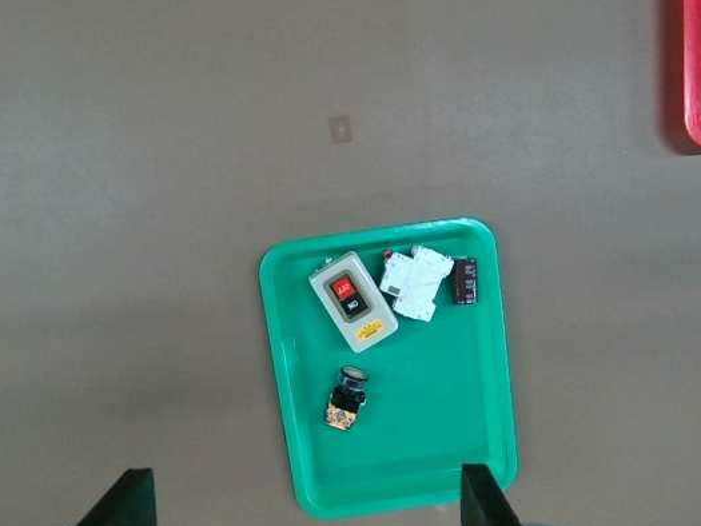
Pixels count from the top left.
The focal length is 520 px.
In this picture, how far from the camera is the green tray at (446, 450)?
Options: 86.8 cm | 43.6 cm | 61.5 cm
61.5 cm
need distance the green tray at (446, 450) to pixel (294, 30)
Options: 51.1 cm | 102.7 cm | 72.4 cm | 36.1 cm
51.1 cm
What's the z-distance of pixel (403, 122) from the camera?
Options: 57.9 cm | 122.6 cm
57.9 cm
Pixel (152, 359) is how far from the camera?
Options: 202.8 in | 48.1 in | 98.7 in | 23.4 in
23.4 in
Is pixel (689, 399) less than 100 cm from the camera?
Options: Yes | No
Yes
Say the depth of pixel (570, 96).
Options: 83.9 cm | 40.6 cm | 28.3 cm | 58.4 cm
58.4 cm
